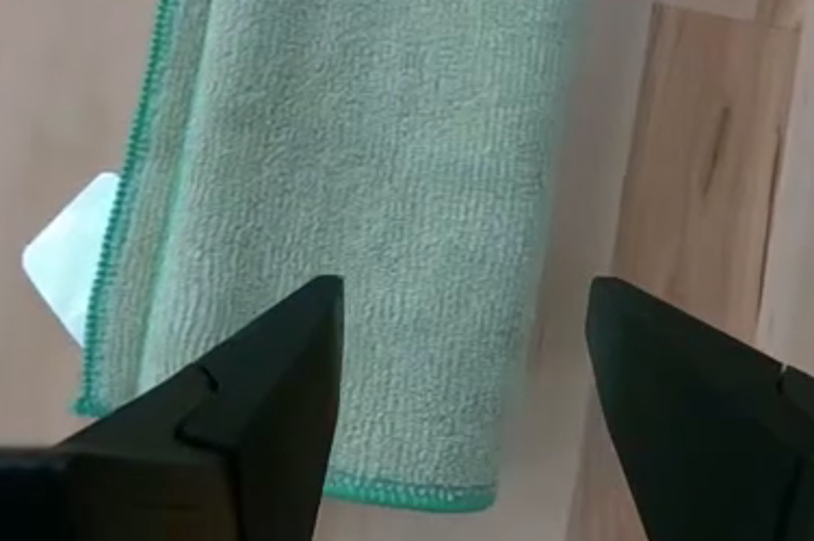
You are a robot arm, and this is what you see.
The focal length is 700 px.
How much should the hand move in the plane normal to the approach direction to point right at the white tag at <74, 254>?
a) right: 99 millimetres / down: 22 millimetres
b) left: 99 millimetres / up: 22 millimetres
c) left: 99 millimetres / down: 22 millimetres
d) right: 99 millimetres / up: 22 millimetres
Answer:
c)
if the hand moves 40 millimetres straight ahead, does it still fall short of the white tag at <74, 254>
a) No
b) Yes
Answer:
b)
